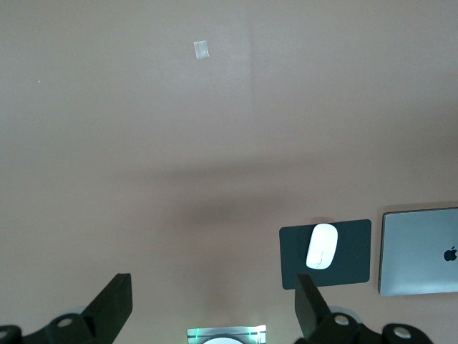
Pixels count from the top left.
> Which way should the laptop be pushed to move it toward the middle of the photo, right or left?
left
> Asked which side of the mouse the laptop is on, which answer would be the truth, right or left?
right
